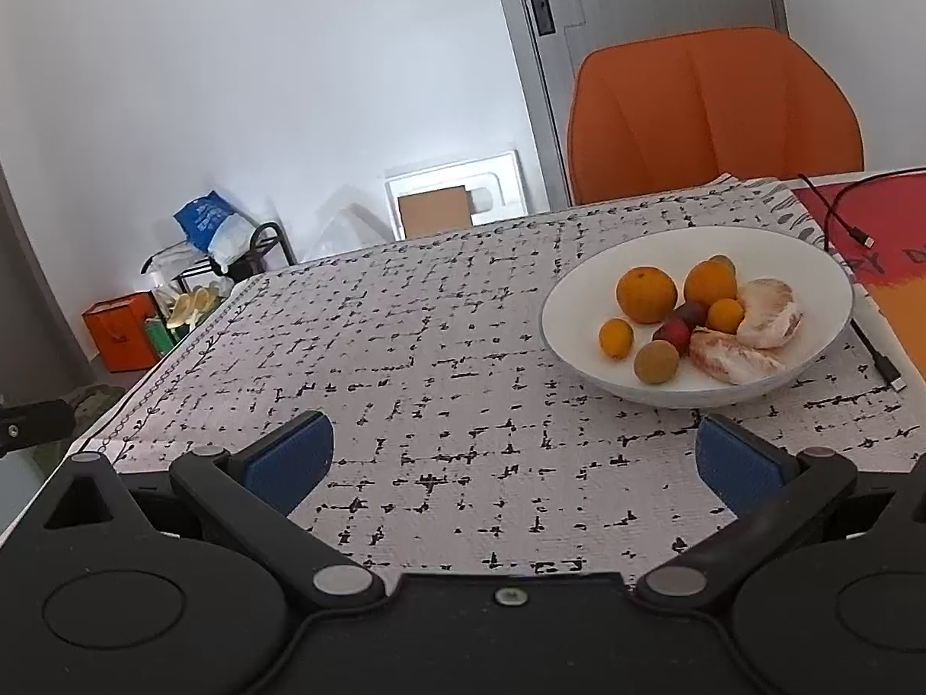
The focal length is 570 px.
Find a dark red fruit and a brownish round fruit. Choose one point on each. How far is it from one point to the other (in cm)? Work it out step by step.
Dark red fruit: pixel (675, 329), depth ≈ 34.3 cm
Brownish round fruit: pixel (645, 291), depth ≈ 38.1 cm
Gap in the image plane ≈ 2.5 cm
Depth gap = 38.1 - 34.3 = 3.8 cm
Straight-line distance = √(gap in the image plane² + depth gap²) = √(2.5² + 3.8²) = 4.5 cm
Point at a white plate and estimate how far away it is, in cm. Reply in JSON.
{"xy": [581, 302], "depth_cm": 40.2}
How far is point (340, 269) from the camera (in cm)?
66.0
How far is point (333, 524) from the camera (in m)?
0.292
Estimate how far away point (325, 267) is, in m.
0.680
